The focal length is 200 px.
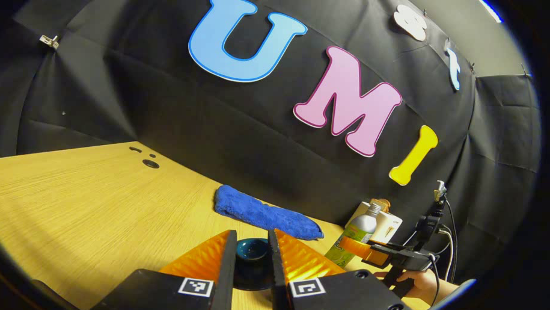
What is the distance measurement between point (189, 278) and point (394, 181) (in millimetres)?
859

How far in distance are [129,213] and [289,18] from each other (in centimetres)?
76.1

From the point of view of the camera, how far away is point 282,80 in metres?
0.576

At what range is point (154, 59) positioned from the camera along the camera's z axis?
0.481m

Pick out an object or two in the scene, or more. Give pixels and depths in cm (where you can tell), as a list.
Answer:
- lid (252,263): 10.4 cm
- table (67,206)

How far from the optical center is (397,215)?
76.0 centimetres

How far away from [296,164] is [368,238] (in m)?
0.385

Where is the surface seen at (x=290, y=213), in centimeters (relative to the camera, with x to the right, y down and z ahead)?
(5.1, 21.8, 60.9)

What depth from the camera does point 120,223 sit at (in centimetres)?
20.6

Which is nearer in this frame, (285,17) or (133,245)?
(133,245)

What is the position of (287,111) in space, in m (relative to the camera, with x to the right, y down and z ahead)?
(0.039, -0.155, 0.605)

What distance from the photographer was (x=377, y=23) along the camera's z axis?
21.99 inches

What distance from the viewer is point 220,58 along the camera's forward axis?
1.699ft

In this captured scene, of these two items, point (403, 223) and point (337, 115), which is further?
point (403, 223)

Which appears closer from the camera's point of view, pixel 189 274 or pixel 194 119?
pixel 189 274

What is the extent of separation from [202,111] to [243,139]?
17.1cm

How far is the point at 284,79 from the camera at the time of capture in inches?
22.64

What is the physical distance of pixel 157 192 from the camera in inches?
14.85
